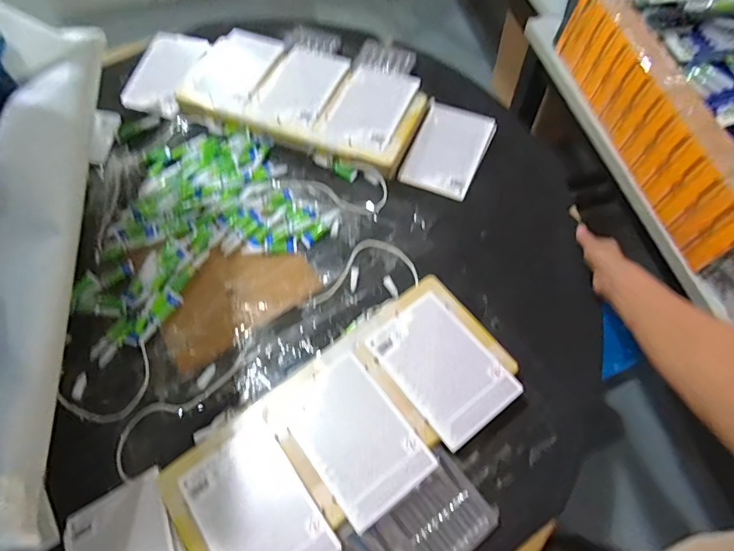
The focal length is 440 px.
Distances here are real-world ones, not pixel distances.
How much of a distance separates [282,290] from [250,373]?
12.9 cm

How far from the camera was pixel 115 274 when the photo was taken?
0.647m

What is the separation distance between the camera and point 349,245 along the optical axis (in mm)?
676

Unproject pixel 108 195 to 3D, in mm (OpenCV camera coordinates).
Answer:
(-431, -132, 720)

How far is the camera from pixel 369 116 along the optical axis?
0.740 meters

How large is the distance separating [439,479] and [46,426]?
16.92 inches

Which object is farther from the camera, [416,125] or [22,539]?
[416,125]

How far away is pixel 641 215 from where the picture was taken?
2.280 ft

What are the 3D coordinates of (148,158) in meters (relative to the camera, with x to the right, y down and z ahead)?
(-0.384, -0.205, 0.762)

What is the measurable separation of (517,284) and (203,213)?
0.488 meters

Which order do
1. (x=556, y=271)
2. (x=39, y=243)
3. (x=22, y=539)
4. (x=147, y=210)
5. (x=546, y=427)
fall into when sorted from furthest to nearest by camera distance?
(x=147, y=210)
(x=556, y=271)
(x=546, y=427)
(x=39, y=243)
(x=22, y=539)

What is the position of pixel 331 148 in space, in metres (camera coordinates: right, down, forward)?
(-0.059, -0.209, 0.722)

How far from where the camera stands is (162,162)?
2.459ft

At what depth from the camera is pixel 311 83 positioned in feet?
2.569

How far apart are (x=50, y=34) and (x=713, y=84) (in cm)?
97.0

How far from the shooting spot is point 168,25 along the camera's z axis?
2241 mm

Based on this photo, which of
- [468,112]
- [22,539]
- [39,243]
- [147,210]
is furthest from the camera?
[468,112]

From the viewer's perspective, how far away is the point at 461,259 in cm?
65.5

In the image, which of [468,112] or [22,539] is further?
[468,112]

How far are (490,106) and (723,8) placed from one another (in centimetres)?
39.9

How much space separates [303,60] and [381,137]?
0.249 m

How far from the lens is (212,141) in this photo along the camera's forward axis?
762mm

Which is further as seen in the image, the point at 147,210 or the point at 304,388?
the point at 147,210
